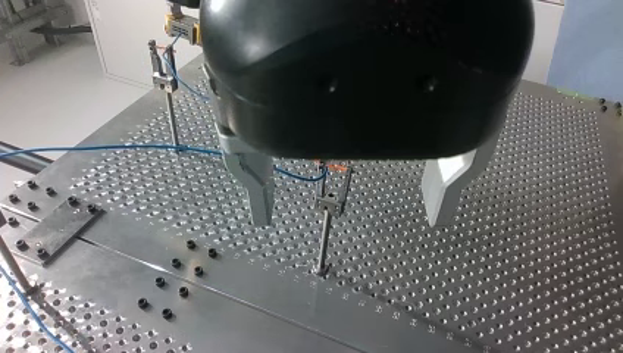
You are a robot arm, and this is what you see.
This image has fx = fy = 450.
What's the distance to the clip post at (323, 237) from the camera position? Approximately 19.5 inches.
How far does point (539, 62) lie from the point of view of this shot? It's 51.4 inches away.
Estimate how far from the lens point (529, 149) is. I'd estimate 29.7 inches.
